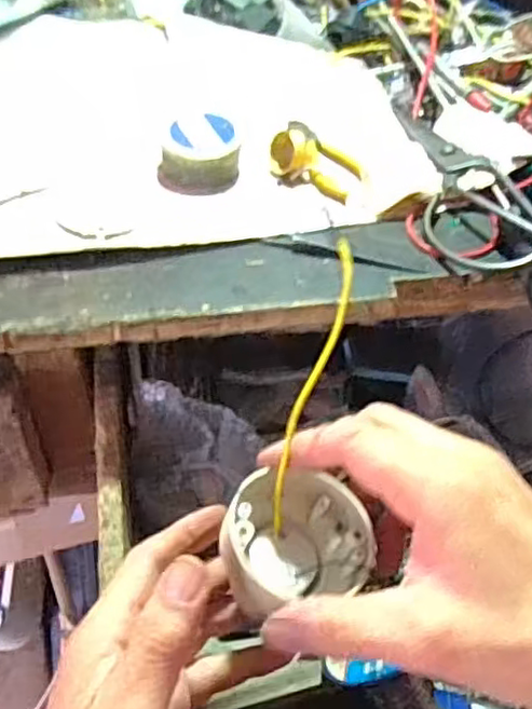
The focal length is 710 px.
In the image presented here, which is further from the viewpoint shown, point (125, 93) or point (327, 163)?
point (125, 93)

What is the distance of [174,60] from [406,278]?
11.75 inches

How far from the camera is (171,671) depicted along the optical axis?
0.843 ft

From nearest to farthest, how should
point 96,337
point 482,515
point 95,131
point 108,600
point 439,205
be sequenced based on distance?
point 482,515 < point 108,600 < point 96,337 < point 439,205 < point 95,131

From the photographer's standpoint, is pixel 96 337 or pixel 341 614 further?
pixel 96 337

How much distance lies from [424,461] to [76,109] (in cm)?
40.4

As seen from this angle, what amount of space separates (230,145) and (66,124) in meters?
0.140

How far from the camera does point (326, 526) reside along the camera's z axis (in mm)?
322

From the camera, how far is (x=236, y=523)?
11.36 inches

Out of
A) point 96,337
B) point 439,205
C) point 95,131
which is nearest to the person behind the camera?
point 96,337

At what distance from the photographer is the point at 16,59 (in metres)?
0.580

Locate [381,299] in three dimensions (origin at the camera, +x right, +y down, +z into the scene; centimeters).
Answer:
(6.6, -3.1, 40.6)

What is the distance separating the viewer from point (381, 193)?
46.6cm

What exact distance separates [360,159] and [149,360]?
20.8 cm

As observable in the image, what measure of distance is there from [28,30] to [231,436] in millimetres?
416

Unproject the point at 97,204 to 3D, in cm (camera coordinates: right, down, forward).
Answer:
(-10.6, -9.5, 44.6)

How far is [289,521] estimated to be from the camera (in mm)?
319

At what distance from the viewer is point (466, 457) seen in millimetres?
273

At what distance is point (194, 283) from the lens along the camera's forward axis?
1.332 ft

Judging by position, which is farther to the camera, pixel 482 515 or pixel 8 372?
pixel 8 372

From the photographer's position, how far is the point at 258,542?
1.026 feet

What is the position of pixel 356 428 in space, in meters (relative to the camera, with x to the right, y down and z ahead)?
(0.036, 0.030, 0.286)

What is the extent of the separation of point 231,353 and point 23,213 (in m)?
0.180
